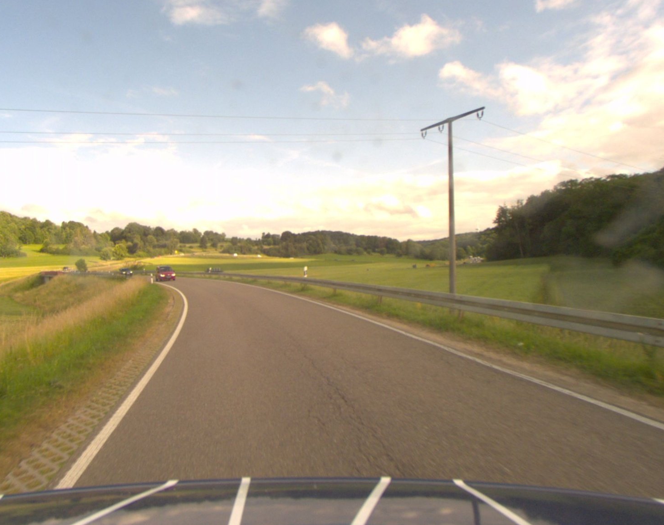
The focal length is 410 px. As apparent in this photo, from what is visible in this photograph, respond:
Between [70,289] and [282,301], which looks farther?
[70,289]

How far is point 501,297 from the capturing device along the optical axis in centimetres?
6090

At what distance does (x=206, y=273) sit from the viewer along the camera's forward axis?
155ft

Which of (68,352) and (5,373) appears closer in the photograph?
(5,373)

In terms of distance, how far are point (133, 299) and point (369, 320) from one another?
12417 millimetres

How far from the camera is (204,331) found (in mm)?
10313

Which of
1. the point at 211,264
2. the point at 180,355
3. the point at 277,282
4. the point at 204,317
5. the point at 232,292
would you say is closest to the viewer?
the point at 180,355

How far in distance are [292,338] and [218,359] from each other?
2227 mm

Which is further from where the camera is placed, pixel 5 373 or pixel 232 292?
pixel 232 292

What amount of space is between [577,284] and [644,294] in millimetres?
19702

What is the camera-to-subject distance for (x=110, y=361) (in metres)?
6.95

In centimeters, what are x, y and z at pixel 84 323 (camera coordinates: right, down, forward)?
(-817, 200, 1214)

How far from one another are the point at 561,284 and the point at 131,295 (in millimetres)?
86681

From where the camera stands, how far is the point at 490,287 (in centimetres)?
7839

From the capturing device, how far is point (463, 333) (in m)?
8.85

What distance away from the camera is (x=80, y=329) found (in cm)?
1011

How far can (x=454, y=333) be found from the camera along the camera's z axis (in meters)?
8.97

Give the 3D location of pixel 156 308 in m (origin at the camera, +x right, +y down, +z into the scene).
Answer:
(-7.43, 1.92, 16.13)

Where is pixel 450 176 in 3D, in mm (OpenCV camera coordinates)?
(8404, -6507, 34434)

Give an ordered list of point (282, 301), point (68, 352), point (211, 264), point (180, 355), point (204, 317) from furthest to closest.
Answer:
point (211, 264)
point (282, 301)
point (204, 317)
point (68, 352)
point (180, 355)

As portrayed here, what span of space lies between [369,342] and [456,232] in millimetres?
27264

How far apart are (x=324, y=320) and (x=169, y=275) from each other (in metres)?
37.4

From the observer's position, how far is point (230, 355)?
7481 millimetres
